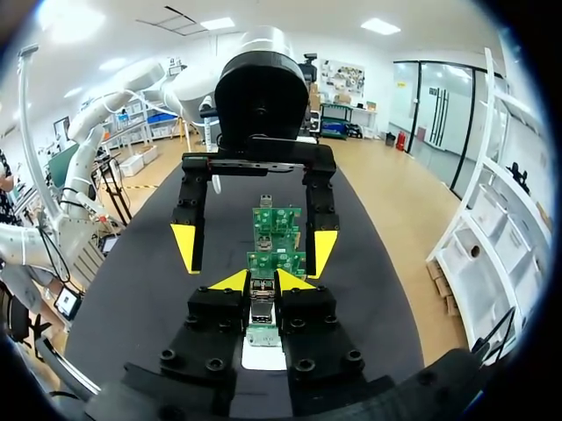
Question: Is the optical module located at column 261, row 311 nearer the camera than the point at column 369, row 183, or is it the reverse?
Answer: The optical module located at column 261, row 311.

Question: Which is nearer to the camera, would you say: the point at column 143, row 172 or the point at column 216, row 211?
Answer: The point at column 216, row 211.

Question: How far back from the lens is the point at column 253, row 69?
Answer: 0.09 meters.

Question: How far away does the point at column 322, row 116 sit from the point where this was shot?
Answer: 3.78 meters.

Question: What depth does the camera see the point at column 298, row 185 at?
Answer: 0.58 meters.

